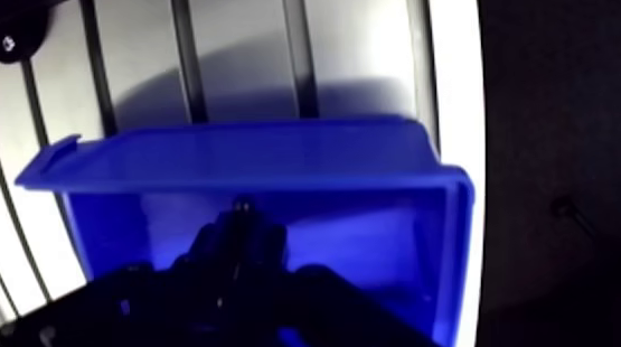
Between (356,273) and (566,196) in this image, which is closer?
(356,273)

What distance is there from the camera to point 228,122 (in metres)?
0.187

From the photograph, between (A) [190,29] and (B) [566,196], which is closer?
(A) [190,29]

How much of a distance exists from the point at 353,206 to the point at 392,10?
0.284ft

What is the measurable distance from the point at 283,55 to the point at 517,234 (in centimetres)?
114.9

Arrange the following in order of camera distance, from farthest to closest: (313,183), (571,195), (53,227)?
(571,195) → (53,227) → (313,183)

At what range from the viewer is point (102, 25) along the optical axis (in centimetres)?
17.8

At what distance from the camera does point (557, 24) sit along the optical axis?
91.4cm

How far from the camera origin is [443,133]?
17.6 cm

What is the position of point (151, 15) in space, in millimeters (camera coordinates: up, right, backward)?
(72, -72, -175)

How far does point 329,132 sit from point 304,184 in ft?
0.159

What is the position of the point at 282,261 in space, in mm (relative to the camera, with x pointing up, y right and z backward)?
(-30, -10, -144)

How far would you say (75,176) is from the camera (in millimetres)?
133

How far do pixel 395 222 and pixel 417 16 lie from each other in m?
0.091

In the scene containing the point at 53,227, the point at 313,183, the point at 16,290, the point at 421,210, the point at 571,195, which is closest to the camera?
the point at 313,183

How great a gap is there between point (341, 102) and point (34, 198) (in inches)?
7.47

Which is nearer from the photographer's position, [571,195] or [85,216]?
[85,216]

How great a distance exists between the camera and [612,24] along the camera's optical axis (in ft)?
2.887

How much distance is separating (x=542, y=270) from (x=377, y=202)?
1.210 m

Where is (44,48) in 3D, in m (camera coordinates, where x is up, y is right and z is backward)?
(0.066, -0.139, -0.186)

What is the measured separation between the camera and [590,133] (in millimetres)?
994

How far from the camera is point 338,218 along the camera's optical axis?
0.636ft

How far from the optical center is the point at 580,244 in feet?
3.627
